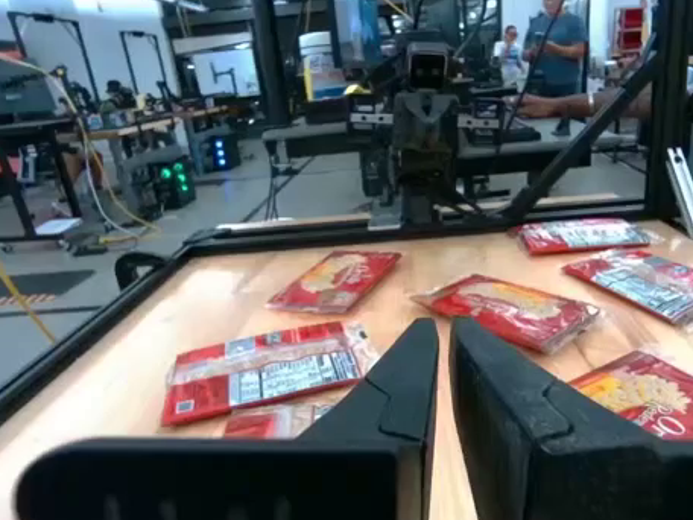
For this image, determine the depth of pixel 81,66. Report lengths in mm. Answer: 5060 millimeters, roughly.
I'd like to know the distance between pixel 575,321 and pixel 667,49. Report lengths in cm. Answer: ~46 centimeters
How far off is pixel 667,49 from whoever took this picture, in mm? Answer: About 632 millimeters from the camera.
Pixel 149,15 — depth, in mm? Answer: Depth: 5392 millimeters.
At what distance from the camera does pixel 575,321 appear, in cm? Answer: About 44 centimeters.
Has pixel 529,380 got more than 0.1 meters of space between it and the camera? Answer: Nope
